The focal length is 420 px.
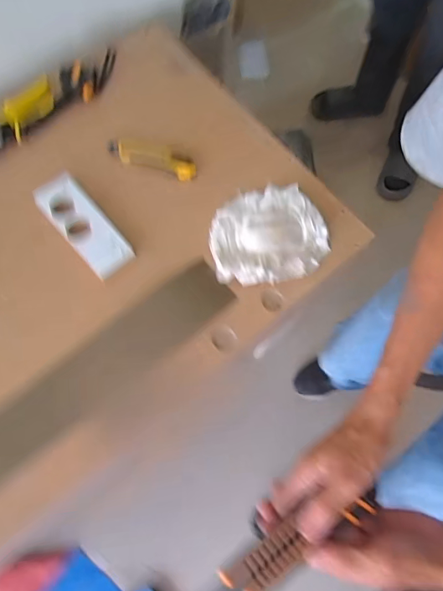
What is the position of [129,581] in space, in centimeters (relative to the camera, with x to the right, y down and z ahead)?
(-23.2, 71.8, 107.0)

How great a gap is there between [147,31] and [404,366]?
82.3 cm

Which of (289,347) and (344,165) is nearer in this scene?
(289,347)

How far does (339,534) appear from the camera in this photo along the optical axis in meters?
0.38

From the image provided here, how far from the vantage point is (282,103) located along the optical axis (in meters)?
1.77

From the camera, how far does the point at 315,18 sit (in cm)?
180.0

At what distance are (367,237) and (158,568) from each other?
0.98 m

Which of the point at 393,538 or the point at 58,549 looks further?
the point at 58,549

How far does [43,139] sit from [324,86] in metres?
1.45

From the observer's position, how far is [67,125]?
0.75 meters

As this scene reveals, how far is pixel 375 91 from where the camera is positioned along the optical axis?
159.2cm

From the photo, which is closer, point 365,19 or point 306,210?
point 306,210

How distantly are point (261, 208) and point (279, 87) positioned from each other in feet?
4.10

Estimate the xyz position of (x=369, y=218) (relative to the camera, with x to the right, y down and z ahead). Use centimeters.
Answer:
(51.5, -27.0, 146.9)

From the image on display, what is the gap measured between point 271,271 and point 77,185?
342 mm

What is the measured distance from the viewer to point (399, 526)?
0.38m

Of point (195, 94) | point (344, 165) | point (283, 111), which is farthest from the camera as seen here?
point (283, 111)

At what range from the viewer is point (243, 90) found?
5.406 feet

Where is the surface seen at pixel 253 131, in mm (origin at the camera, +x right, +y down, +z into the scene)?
(57, -293, 750)

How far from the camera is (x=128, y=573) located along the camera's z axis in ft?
3.53

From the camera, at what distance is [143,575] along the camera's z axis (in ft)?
3.56

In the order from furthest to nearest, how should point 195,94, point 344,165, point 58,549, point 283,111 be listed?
point 283,111
point 344,165
point 58,549
point 195,94

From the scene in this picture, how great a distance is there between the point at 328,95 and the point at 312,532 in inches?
63.59
